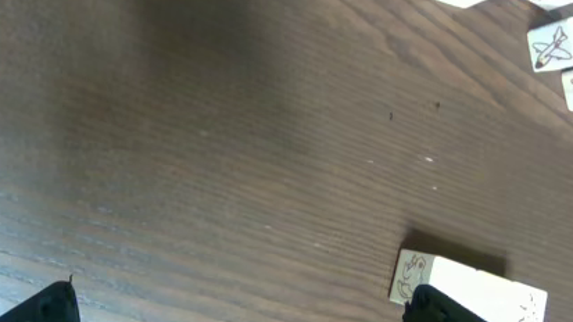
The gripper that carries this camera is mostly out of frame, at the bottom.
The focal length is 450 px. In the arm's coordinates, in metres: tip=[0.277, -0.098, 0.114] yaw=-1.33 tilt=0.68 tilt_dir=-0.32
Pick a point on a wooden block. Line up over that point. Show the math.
Wooden block: at (565, 43)
Spot straight below the gripper: (134, 246)
Error right in the image ≈ 0.272 m
Error up in the image ≈ 0.126 m
Image right, in the arm's axes = (cos(yaw), sin(yaw)) = (cos(-1.33), sin(-1.33)) = (0.238, -0.971)
Image up, in the arm's axes = (-sin(yaw), cos(yaw)) = (0.971, 0.238)
Move = error right · image right + error up · image up = 0.272 · (0.238, -0.971) + 0.126 · (0.971, 0.238) = (0.187, -0.234) m
Goal = tip + move = (0.277, -0.098) + (0.187, -0.234) = (0.464, -0.332) m
Distance to move = √(0.187² + (-0.234)²) = 0.300 m
Already lined up (within 0.02 m)? 0.300 ≥ 0.02, so no
